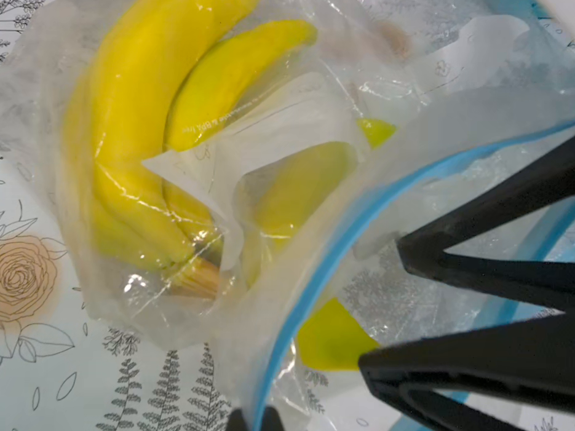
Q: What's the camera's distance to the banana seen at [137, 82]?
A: ~176 millimeters.
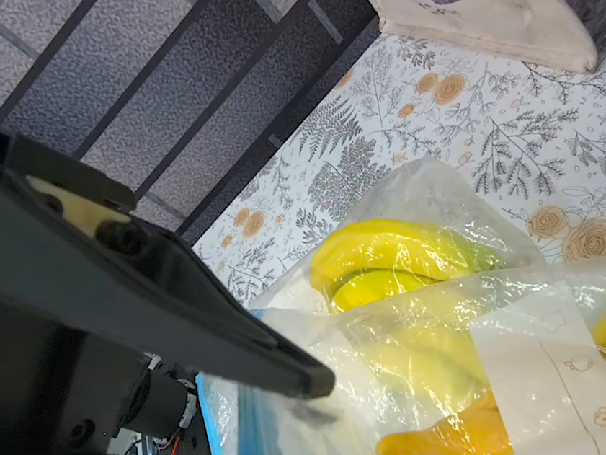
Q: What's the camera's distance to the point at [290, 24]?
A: ~724 millimeters.
